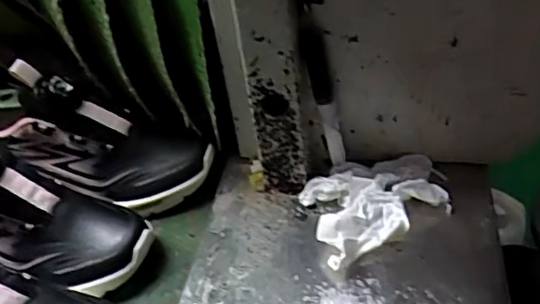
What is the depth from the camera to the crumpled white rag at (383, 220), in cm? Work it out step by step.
Edges: (318, 241), (443, 174)
Real size across the view ≈ 11.8 cm
Size in pixels = √((443 − 318)² + (241 − 174)²) = 142 px
Focal length ≈ 570 px
Depth = focal length × real size / size in pixels = 570 × 11.8 / 142 = 47.4 cm
